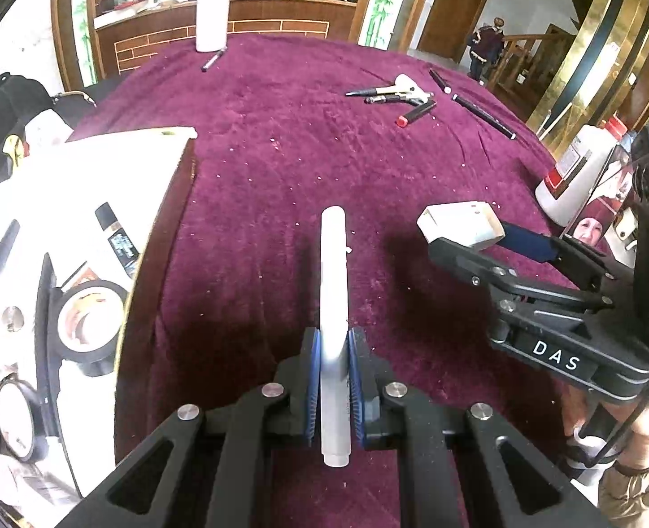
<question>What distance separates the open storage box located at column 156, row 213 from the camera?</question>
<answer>~13.9 cm</answer>
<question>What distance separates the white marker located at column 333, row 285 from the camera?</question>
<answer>~12.7 cm</answer>
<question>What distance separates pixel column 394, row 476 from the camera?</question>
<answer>~12.4 cm</answer>
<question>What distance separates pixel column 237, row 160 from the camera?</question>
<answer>~23.6 cm</answer>
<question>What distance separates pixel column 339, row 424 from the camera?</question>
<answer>~10.4 cm</answer>
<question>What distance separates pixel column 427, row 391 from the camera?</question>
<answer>~15.6 cm</answer>
